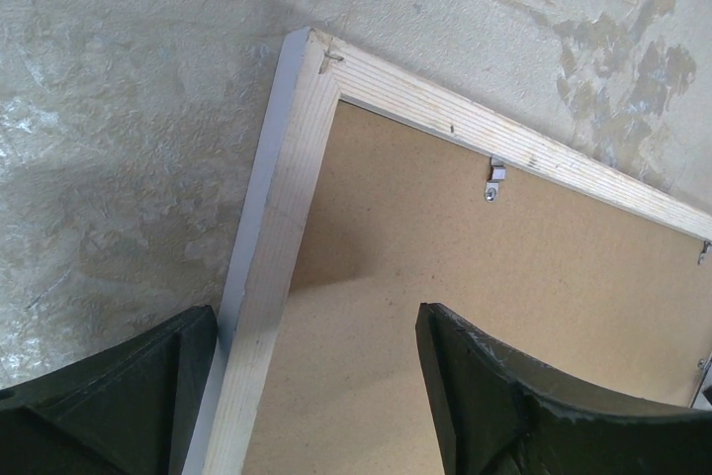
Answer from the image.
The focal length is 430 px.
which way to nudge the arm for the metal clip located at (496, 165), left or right Going by the photo, right.
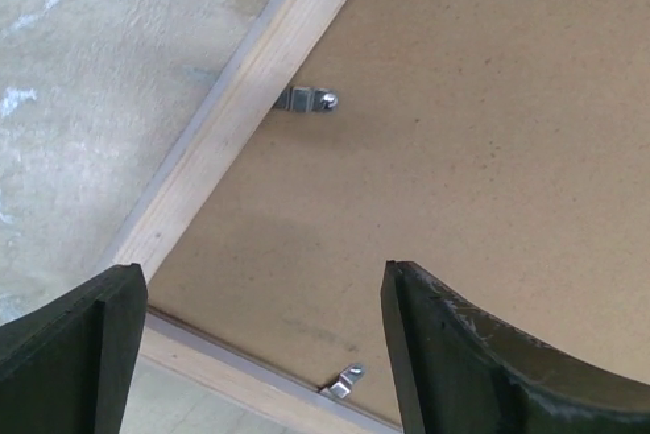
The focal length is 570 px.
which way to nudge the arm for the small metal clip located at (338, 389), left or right Going by the photo, right.
